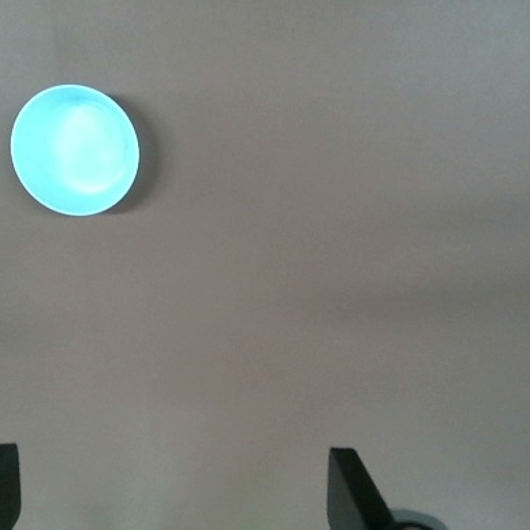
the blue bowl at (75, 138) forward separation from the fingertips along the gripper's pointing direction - 384 mm
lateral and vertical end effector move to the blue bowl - Left by 123 mm / up by 145 mm
